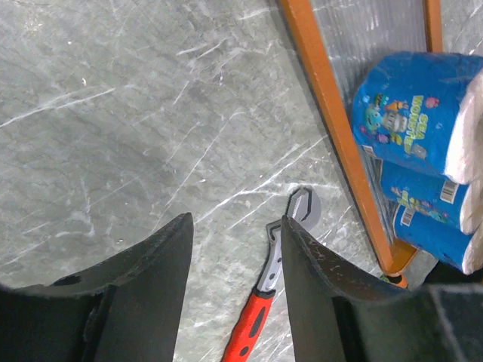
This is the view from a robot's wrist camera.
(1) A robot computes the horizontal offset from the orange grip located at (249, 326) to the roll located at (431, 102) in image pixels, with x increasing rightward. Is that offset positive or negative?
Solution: Positive.
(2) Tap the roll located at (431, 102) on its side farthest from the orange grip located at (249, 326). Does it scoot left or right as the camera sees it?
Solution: Left.
